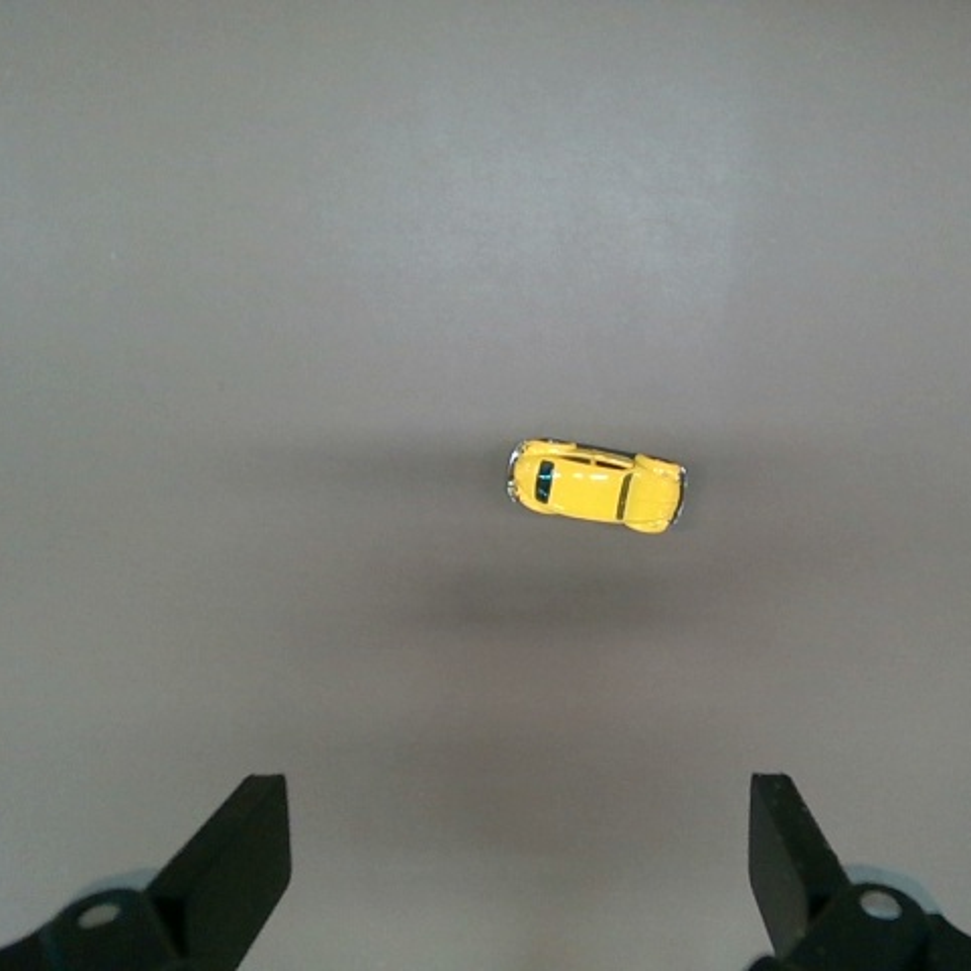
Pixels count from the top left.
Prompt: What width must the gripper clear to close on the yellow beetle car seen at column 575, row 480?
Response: 4.4 centimetres.

